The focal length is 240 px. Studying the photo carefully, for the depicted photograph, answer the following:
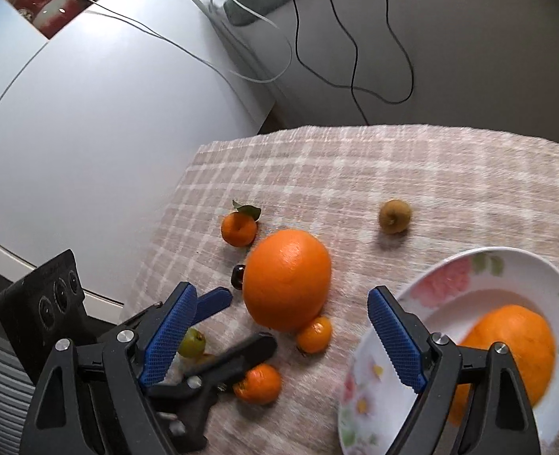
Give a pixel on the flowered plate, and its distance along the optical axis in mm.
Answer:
(475,265), 117 mm

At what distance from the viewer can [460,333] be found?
119 millimetres

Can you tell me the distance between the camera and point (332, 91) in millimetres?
492

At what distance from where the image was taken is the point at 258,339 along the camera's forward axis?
118 millimetres

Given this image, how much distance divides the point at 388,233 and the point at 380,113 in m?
0.442

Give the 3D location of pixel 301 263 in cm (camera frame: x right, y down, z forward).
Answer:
(1.4, 2.4, 15.8)

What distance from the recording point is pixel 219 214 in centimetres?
31.3

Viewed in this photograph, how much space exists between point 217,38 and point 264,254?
0.554 m

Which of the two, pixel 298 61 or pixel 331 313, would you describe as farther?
pixel 298 61

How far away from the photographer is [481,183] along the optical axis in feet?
0.510

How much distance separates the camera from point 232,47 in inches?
18.68

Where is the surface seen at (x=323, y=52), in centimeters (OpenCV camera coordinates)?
(9.0, -35.8, 40.2)

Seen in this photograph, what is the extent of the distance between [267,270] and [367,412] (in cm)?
11.8

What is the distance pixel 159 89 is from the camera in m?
0.374

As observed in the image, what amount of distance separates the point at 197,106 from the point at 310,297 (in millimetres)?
463

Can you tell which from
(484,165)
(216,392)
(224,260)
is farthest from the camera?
(224,260)

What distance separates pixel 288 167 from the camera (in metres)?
0.283

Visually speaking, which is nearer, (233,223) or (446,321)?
(446,321)
